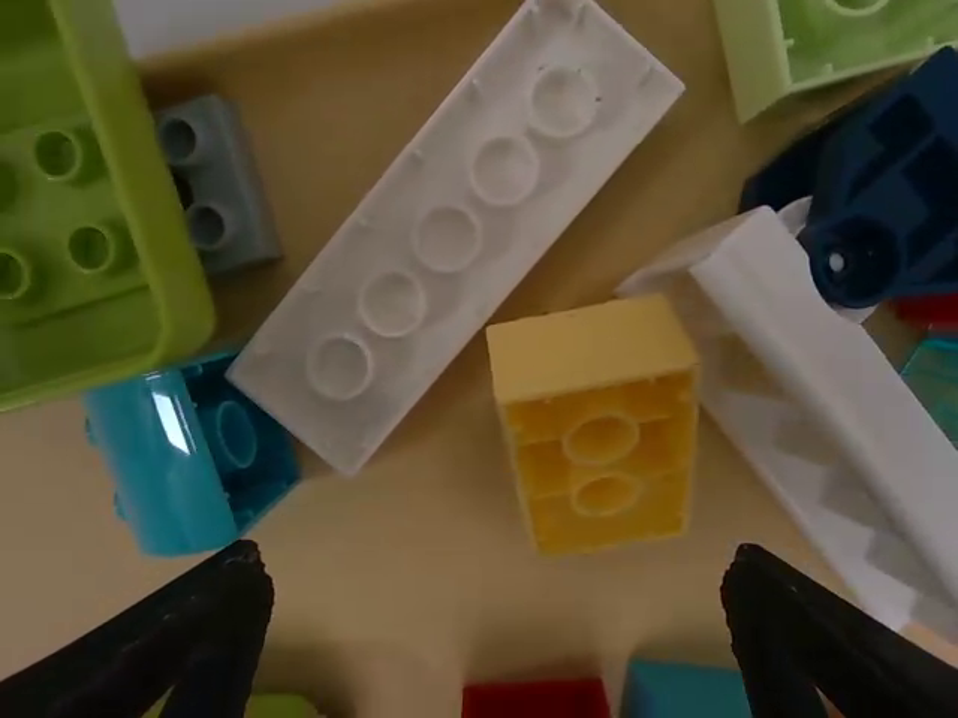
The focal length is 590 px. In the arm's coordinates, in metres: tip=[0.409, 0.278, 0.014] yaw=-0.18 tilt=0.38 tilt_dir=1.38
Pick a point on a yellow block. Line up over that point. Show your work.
Yellow block: at (602, 462)
Where the gripper would land: (493, 509)
Error right in the picture ≈ 0.019 m
Error up in the picture ≈ 0.016 m
Picture right, in the arm's axes = (cos(yaw), sin(yaw)) = (cos(-0.18), sin(-0.18)) = (0.984, -0.179)
Picture up, in the arm's axes = (-sin(yaw), cos(yaw)) = (0.179, 0.984)
Move = error right * picture right + error up * picture up = 0.019 * (0.984, -0.179) + 0.016 * (0.179, 0.984) = (0.022, 0.012) m
Target = tip + move = (0.409, 0.278) + (0.022, 0.012) = (0.431, 0.290) m
Length of the move = sqrt(0.022^2 + 0.012^2) = 0.025 m
Lined up before the move (within 0.02 m)? 0.025 >= 0.02, so no
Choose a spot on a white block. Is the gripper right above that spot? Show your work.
White block: at (824, 398)
Where the gripper would land: (493, 509)
Error right in the picture ≈ 0.047 m
Error up in the picture ≈ 0.030 m
Picture right, in the arm's axes = (cos(yaw), sin(yaw)) = (cos(-0.18), sin(-0.18)) = (0.984, -0.179)
Picture up, in the arm's axes = (-sin(yaw), cos(yaw)) = (0.179, 0.984)
Move = error right * picture right + error up * picture up = 0.047 * (0.984, -0.179) + 0.030 * (0.179, 0.984) = (0.052, 0.021) m
Target = tip + move = (0.409, 0.278) + (0.052, 0.021) = (0.461, 0.299) m
Length of the move = sqrt(0.052^2 + 0.021^2) = 0.056 m
Lined up (within 0.02 m)? 0.056 >= 0.02, so no
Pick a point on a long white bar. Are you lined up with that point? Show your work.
Long white bar: at (458, 232)
Where the gripper would land: (493, 509)
Error right in the picture ≈ -0.006 m
Error up in the picture ≈ 0.058 m
Picture right, in the arm's axes = (cos(yaw), sin(yaw)) = (cos(-0.18), sin(-0.18)) = (0.984, -0.179)
Picture up, in the arm's axes = (-sin(yaw), cos(yaw)) = (0.179, 0.984)
Move = error right * picture right + error up * picture up = -0.006 * (0.984, -0.179) + 0.058 * (0.179, 0.984) = (0.004, 0.058) m
Target = tip + move = (0.409, 0.278) + (0.004, 0.058) = (0.413, 0.336) m
Length of the move = sqrt(0.004^2 + 0.058^2) = 0.058 m
Lined up (within 0.02 m)? 0.058 >= 0.02, so no
